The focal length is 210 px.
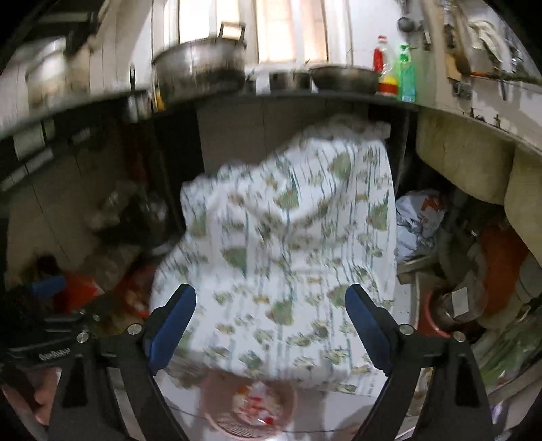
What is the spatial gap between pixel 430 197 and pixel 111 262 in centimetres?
116.4

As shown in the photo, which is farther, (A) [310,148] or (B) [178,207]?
(B) [178,207]

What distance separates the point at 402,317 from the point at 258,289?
518 mm

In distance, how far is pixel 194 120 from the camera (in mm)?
770

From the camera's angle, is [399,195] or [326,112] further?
[326,112]

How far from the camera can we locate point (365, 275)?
21.03 inches

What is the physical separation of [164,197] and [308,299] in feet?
1.926

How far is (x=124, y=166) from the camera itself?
0.832 metres

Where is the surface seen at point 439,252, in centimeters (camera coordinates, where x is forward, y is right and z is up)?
(52.5, 56.6, -8.2)

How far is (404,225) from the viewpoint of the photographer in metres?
0.605

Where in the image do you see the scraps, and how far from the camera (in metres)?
(257, 404), 0.496 metres

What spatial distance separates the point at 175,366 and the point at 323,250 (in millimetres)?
543

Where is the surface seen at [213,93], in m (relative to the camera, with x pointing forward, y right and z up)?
(0.414, -0.140, 0.327)

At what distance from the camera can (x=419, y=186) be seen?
24.80 inches

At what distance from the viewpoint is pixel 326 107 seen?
0.708m

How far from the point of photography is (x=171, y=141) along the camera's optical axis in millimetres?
633

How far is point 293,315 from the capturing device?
46.6cm

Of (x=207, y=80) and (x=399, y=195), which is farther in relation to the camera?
(x=399, y=195)
